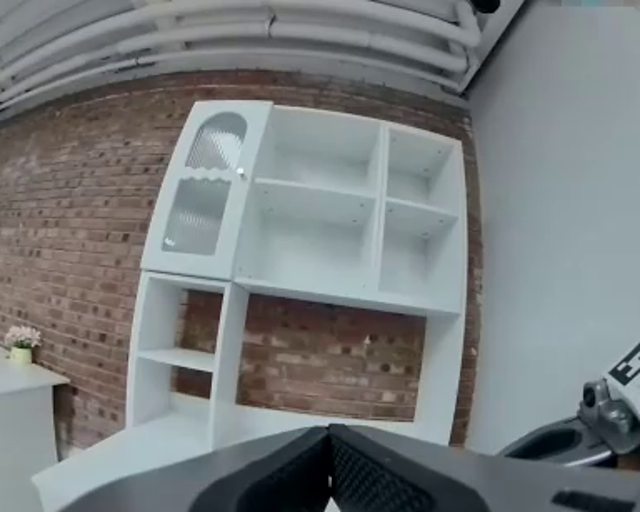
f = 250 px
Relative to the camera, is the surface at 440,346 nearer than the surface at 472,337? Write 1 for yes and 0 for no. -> 1
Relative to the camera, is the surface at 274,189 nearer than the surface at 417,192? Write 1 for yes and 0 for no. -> 1
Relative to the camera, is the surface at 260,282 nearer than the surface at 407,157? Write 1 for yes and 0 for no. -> 1
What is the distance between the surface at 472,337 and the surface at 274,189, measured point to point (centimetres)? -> 101.6 cm
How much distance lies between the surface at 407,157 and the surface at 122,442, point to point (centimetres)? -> 136.8 cm
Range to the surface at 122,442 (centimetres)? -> 46.6 cm
